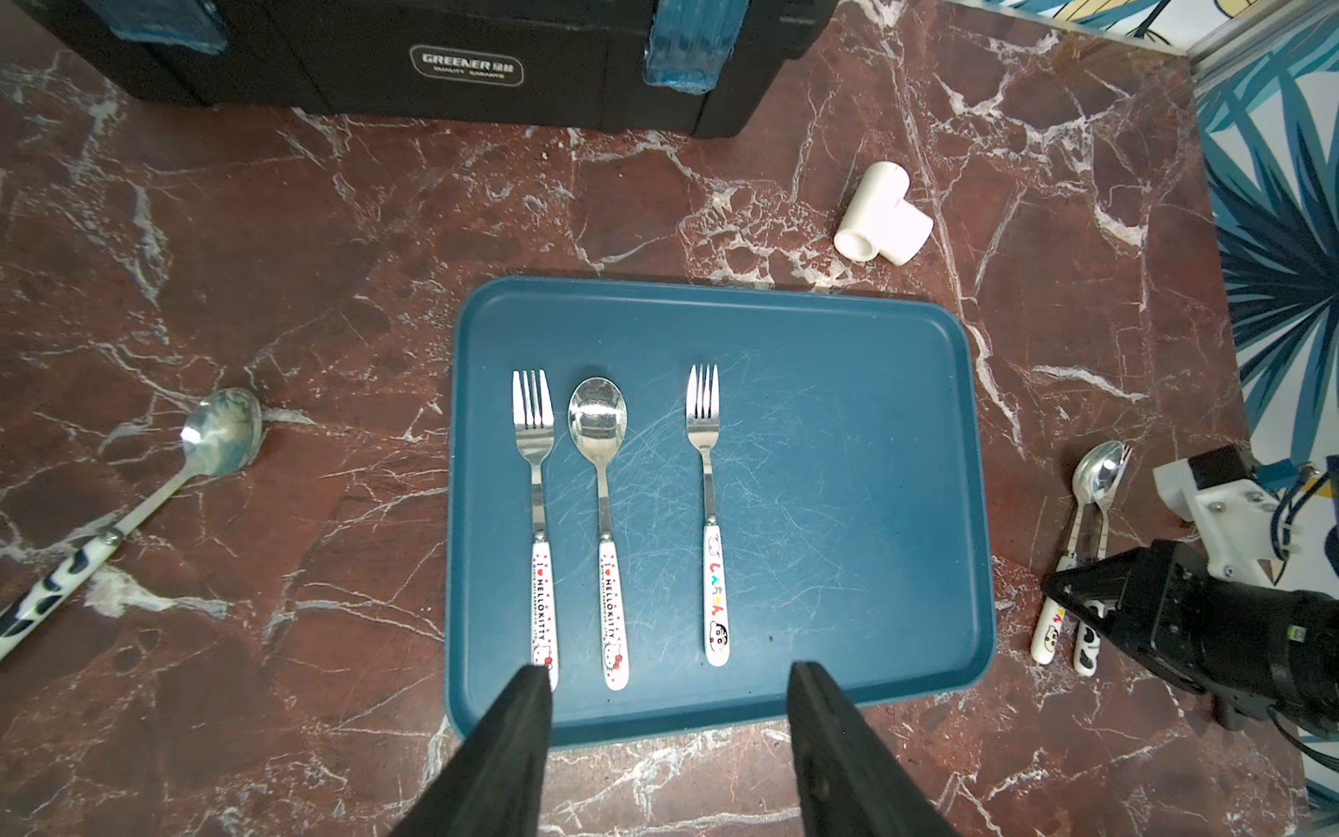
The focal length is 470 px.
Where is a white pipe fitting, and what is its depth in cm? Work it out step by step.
Location: (886, 228)
Edge pixels: (851, 200), (927, 238)
Size in the image = √((927 - 851)² + (238 - 200)²) = 85 px
True size ≈ 6.2 cm
Distance = focal length · true size / size in the image = 470 · 6.2 / 85 = 34.3 cm
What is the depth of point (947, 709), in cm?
34.7
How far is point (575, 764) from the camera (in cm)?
28.7
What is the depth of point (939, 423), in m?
0.368
